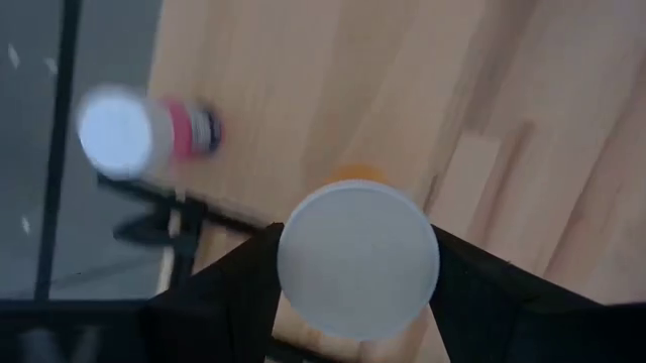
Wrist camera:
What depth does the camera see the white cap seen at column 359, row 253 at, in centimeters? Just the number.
8.7

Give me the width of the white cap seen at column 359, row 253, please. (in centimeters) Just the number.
4.3

